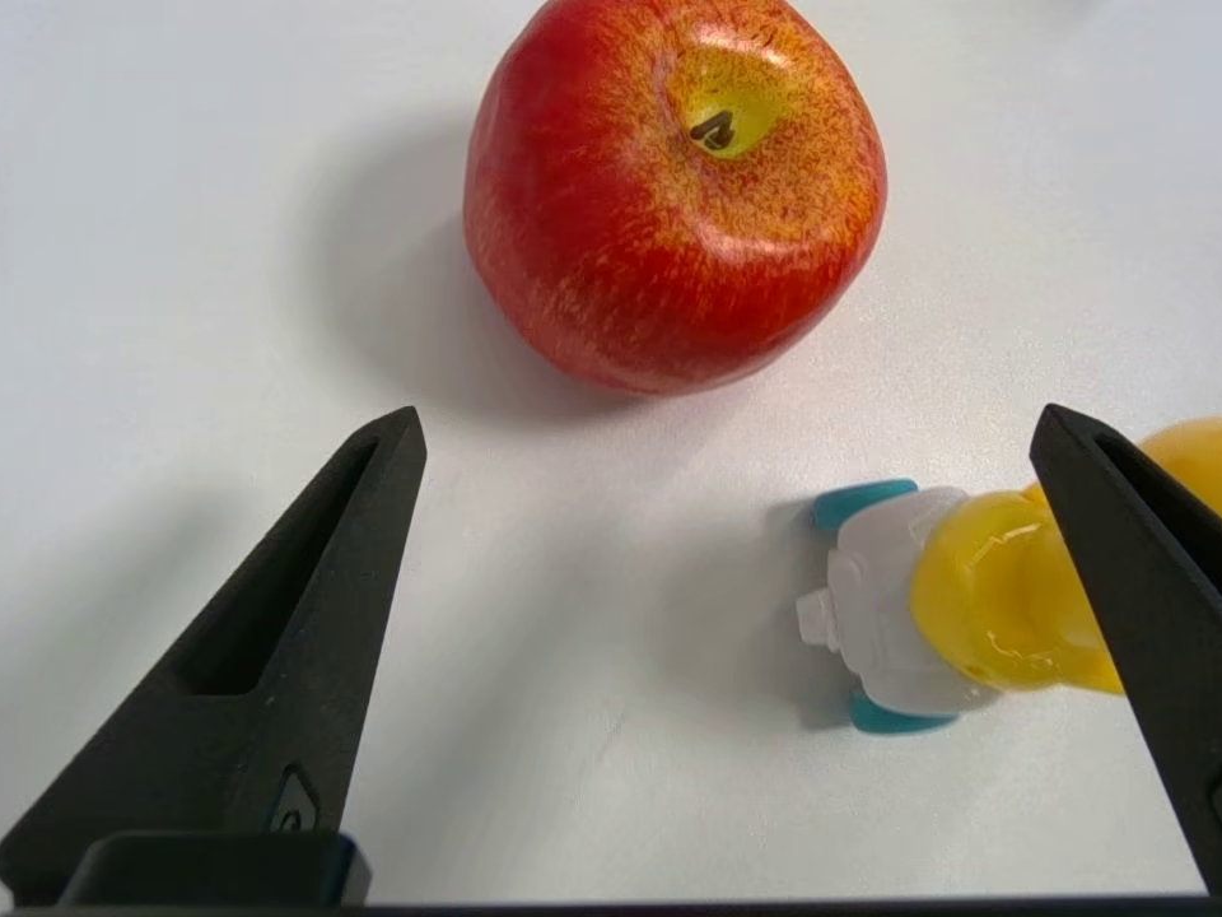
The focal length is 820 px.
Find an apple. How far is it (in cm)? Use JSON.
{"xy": [674, 192], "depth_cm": 13.5}
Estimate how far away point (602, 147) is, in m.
0.133
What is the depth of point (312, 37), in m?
0.194
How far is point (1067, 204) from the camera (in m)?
0.259
